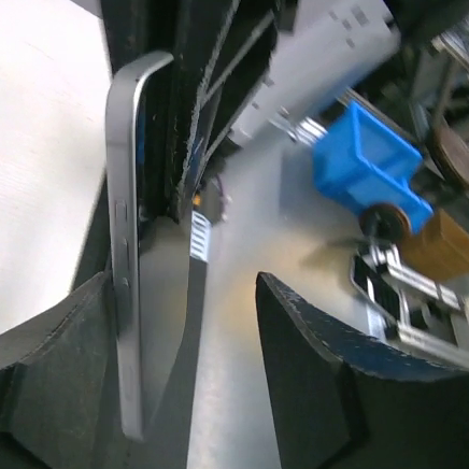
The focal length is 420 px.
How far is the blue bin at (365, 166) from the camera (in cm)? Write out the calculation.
Real span ≈ 24.5 cm
Edge pixels: (324, 136), (427, 218)
Span in the image = √((427 − 324)² + (218 − 136)²) = 132 px
Distance = focal length × real span ÷ span in the image = 420 × 24.5 ÷ 132 = 78.0 cm
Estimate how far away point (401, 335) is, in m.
0.713
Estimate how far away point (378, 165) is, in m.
0.889
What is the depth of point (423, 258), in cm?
258.6
